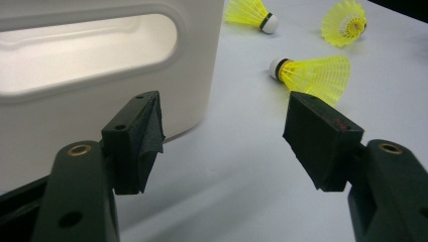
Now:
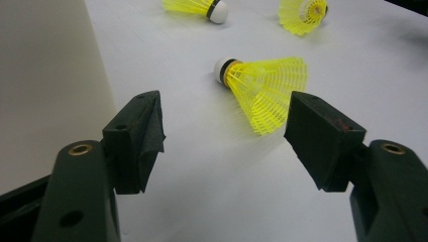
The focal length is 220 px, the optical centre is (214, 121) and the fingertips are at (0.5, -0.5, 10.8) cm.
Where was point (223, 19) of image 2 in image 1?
[273, 30]
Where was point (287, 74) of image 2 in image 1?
[332, 71]
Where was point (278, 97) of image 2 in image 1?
[322, 91]
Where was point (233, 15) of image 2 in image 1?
[282, 28]
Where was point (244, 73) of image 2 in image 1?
[296, 70]
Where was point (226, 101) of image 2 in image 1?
[279, 91]
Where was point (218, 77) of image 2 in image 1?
[273, 72]
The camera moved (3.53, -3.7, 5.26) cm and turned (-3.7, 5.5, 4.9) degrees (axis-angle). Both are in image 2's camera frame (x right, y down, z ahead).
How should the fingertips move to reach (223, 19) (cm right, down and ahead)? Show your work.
In image 1: (273, 30)
Lens distortion: small
With the camera's turn undone = (273, 30) rotated by (3.7, -5.5, -4.9) degrees = (244, 11)
Parallax in x = 244 − 223 = 21 px
Pixels from centre = 244 − 214 = 30 px
Depth = (focal length × move right − pixels from centre × move ahead) / parallax = (220 × 3.53 − 30 × 5.26) / 21 = (776.6 − 157.8) / 21 = 618.8 / 21 = 29.5 cm
Right of the camera = (x − centre x) × depth / focal length = (223 − 214) × 29.5 / 220 = 1.2 cm
Down from the camera = (y − centre y) × depth / focal length = (19 − 121) × 29.5 / 220 = -13.7 cm
Offset = (right, down, depth) − fingertips = (1.2, -13.7, 29.5) − (0.5, -0.5, 10.8) = (0.7, -13.2, 18.7) cm
Would closing now pinch that exact spot? no
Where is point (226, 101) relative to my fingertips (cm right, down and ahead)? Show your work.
In image 1: (279, 91)
Lens distortion: small
With the camera's turn undone = (279, 91) rotated by (3.7, -5.5, -4.9) degrees = (254, 73)
Parallax in x = 254 − 226 = 28 px
Pixels from centre = 254 − 214 = 40 px
Depth = (focal length × move right − pixels from centre × move ahead) / parallax = (220 × 3.53 − 40 × 5.26) / 28 = (776.6 − 210.4) / 28 = 566.2 / 28 = 20.2 cm
Right of the camera = (x − centre x) × depth / focal length = (226 − 214) × 20.2 / 220 = 1.1 cm
Down from the camera = (y − centre y) × depth / focal length = (101 − 121) × 20.2 / 220 = -1.8 cm
Offset = (right, down, depth) − fingertips = (1.1, -1.8, 20.2) − (0.5, -0.5, 10.8) = (0.6, -1.3, 9.4) cm
Would closing now pinch that exact spot? no
